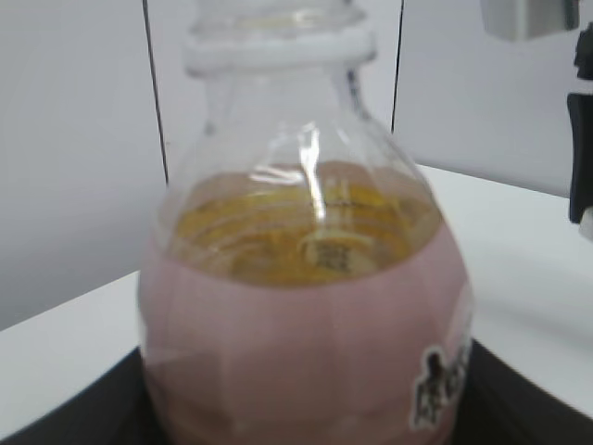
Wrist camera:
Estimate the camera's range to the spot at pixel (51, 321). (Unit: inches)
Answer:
Maybe 14.8 inches.
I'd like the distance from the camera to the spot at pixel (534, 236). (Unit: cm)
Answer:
49.1 centimeters or so.
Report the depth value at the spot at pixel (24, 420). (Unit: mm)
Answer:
The depth is 284 millimeters.
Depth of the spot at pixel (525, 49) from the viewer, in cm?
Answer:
Its depth is about 58.7 centimeters.
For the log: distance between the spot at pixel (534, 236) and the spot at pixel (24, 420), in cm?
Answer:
~48.1 centimeters
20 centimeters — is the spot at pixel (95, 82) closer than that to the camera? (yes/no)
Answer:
no
